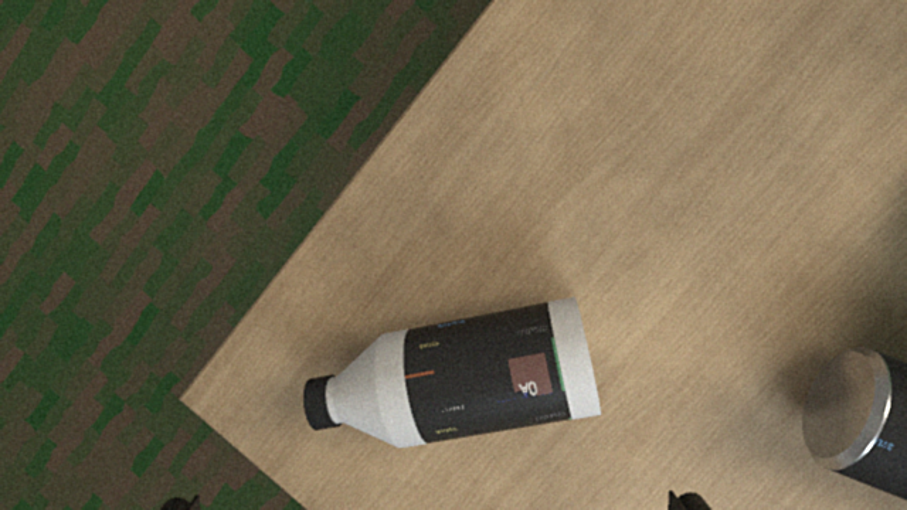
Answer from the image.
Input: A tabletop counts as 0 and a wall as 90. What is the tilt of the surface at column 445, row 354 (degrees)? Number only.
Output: 40
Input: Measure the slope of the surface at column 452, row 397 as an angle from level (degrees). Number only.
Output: 1
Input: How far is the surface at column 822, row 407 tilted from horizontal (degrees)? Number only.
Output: 90
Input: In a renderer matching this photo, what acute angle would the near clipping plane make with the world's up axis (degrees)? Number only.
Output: 80
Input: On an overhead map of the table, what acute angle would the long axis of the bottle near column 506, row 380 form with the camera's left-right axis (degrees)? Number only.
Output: 13
